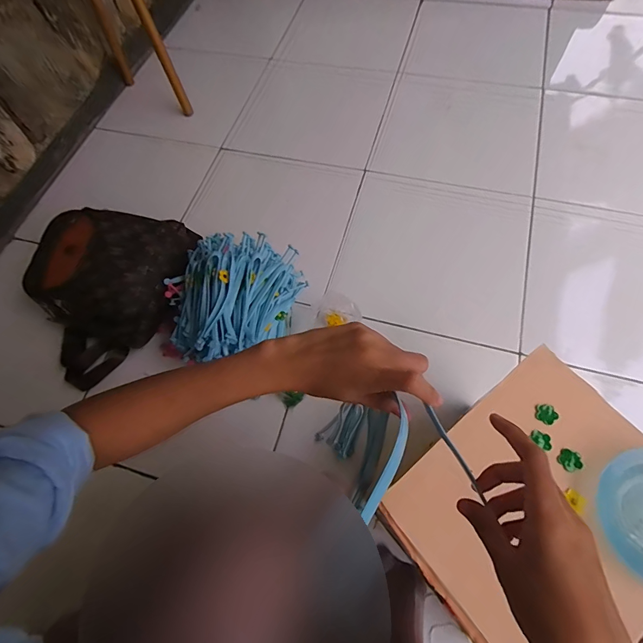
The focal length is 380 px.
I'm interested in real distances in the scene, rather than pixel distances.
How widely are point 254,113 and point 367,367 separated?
99.0cm

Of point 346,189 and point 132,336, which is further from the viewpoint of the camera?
point 346,189

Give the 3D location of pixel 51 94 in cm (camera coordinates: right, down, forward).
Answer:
(-65.9, -55.6, 93.7)

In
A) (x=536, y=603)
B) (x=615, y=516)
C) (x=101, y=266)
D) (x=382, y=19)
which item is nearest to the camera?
(x=536, y=603)

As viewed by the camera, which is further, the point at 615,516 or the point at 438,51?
the point at 438,51

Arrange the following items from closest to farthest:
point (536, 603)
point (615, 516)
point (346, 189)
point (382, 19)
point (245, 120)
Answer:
point (536, 603) → point (615, 516) → point (346, 189) → point (245, 120) → point (382, 19)

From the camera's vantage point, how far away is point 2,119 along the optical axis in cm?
83.1

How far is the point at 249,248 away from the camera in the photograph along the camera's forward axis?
26.08 inches

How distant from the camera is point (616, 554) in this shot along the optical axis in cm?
37.2

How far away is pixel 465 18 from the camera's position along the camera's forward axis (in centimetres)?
115.2

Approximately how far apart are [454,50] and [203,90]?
777 mm

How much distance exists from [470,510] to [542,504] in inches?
2.21

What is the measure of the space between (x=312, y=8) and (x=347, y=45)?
18.4 centimetres

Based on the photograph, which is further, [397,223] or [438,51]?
[438,51]

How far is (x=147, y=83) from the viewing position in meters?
1.114

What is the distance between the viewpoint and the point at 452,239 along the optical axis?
1.028 meters

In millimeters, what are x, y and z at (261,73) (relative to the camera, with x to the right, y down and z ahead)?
(-171, -707, 1092)

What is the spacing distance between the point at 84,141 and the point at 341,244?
29.09 inches

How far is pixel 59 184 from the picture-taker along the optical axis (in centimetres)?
96.1

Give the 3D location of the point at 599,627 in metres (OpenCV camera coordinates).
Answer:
(0.137, 0.151, 0.189)

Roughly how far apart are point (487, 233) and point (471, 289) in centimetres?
15.9

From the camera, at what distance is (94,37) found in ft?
3.319

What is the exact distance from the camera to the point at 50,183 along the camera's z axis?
37.31 inches
